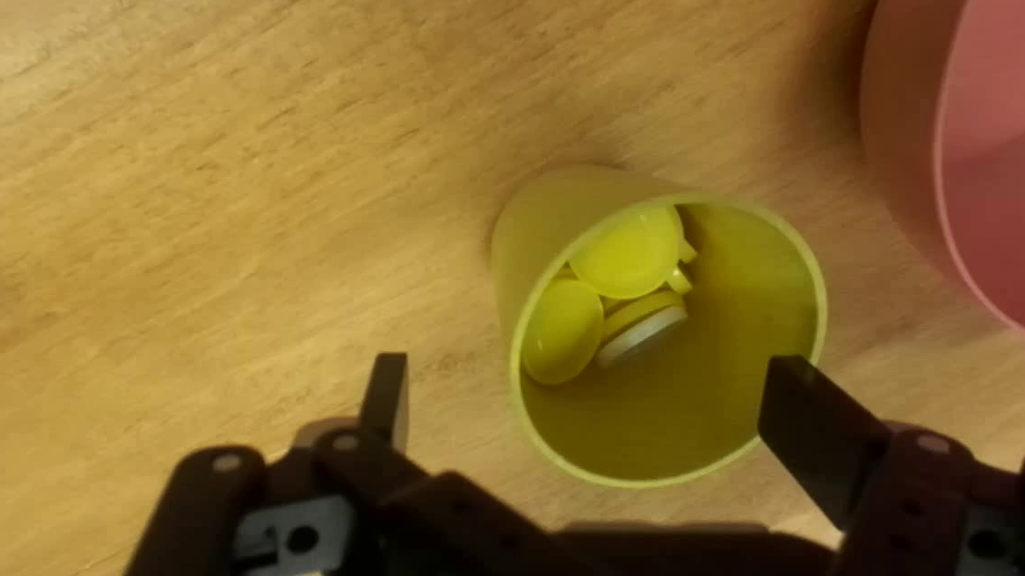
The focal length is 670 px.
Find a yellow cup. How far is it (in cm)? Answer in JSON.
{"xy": [647, 423], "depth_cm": 18.5}
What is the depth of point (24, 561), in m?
0.256
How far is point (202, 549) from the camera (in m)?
0.088
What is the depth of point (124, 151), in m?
0.202
